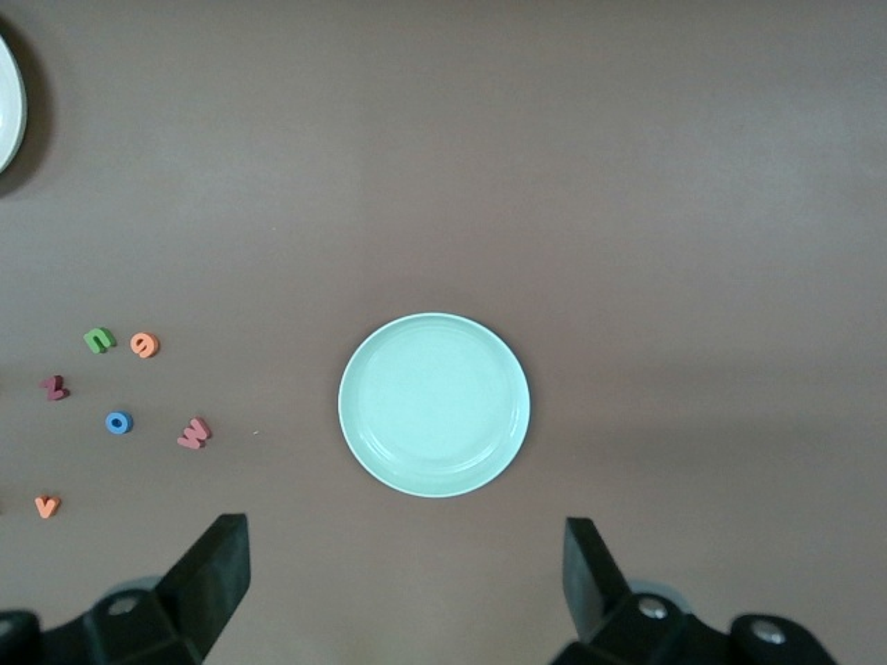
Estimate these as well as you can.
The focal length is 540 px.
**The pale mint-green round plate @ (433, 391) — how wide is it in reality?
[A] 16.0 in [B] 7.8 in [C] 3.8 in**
B

